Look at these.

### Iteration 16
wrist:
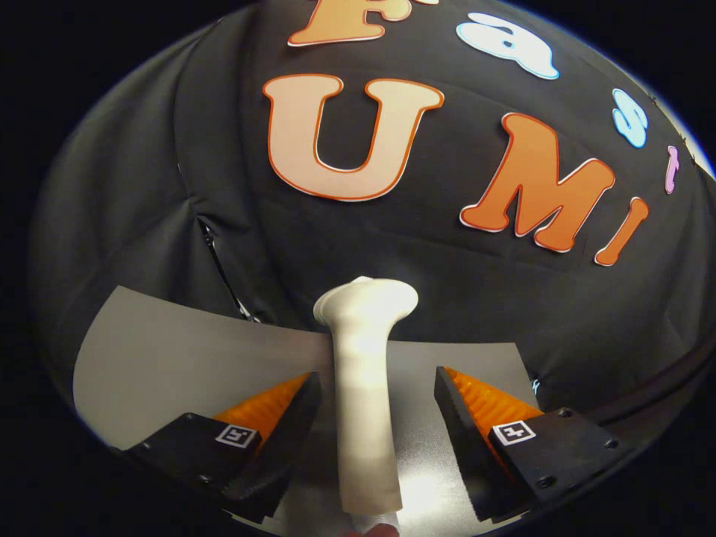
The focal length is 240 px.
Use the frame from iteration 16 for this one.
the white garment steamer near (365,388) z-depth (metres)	0.158

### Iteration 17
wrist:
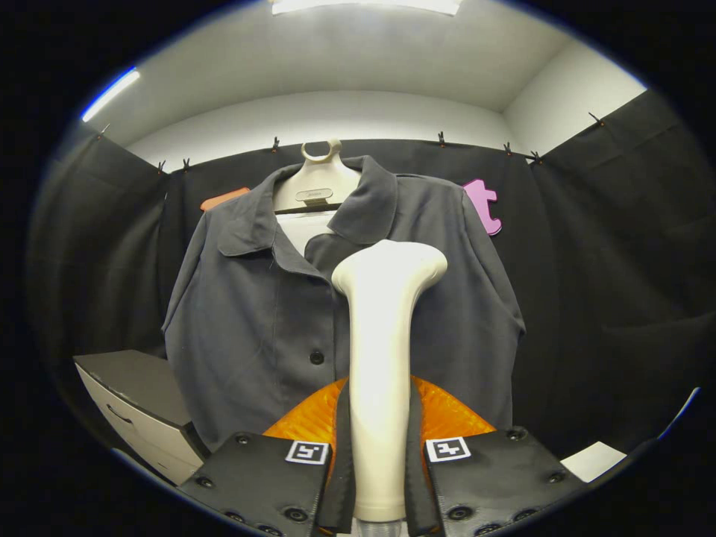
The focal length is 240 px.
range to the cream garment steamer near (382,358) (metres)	0.113

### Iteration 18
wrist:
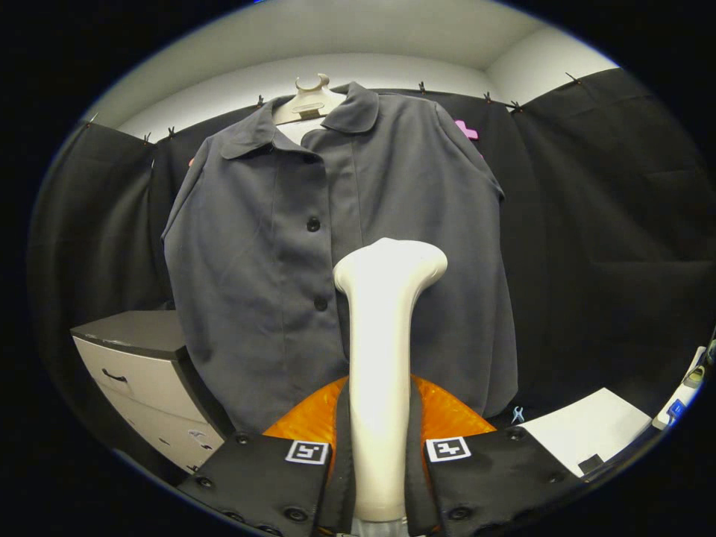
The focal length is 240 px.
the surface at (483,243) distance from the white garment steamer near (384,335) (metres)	0.170
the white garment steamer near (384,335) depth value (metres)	0.122

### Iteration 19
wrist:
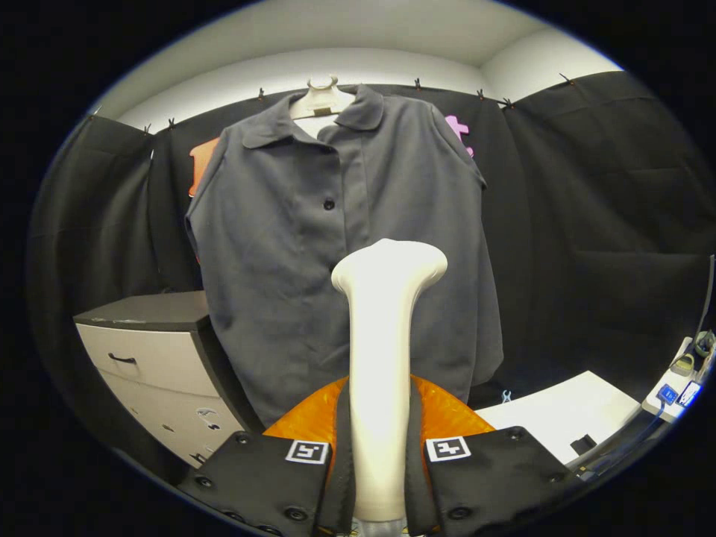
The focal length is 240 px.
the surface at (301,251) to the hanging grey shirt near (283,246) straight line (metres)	0.028
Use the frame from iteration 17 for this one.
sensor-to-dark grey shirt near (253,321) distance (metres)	0.262
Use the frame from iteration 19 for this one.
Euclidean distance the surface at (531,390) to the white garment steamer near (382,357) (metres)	1.361
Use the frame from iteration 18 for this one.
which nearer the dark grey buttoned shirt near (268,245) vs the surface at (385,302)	surface at (385,302)
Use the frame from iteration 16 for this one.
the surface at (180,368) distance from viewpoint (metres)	0.169
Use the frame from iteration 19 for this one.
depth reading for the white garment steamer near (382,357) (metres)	0.113
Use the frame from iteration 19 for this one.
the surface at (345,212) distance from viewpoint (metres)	0.324
